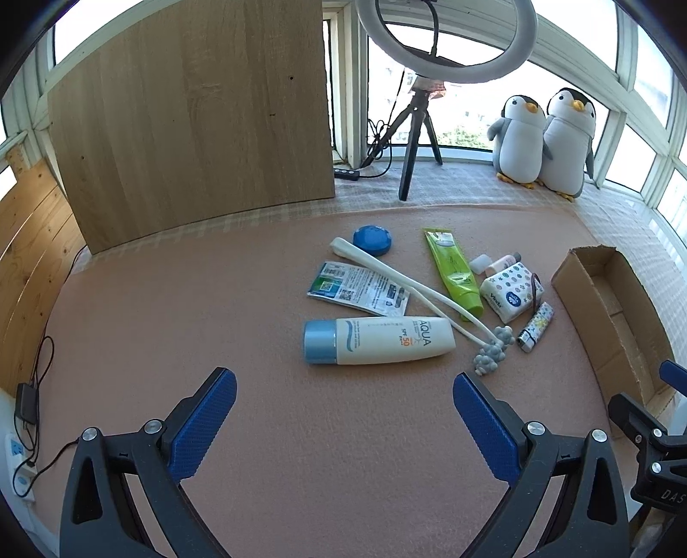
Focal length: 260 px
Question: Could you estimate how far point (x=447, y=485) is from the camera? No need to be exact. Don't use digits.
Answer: Seventeen centimetres

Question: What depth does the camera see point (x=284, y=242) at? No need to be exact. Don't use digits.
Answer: Thirty-five centimetres

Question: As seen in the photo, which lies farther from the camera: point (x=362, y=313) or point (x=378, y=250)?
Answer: Point (x=378, y=250)

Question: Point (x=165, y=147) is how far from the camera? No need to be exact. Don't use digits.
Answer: Thirty centimetres

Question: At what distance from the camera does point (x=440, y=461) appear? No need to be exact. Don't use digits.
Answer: Eighteen centimetres

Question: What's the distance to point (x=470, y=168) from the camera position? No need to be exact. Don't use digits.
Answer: Fifty-one centimetres

